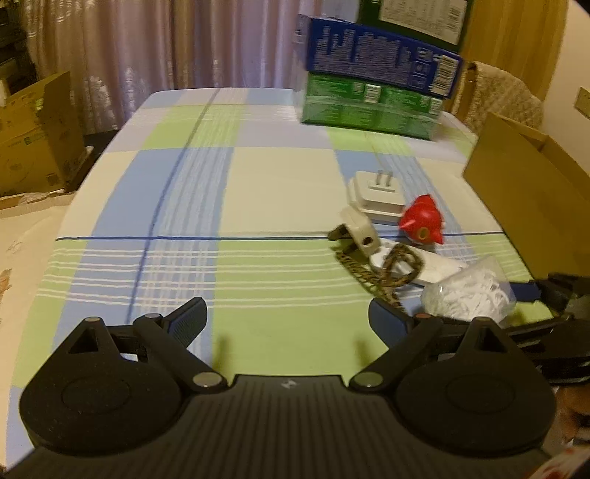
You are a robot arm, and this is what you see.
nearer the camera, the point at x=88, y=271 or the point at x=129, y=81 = point at x=88, y=271
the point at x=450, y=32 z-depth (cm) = 31
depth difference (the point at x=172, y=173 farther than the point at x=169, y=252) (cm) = 8
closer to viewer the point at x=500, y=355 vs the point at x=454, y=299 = point at x=500, y=355
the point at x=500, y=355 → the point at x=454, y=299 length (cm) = 15
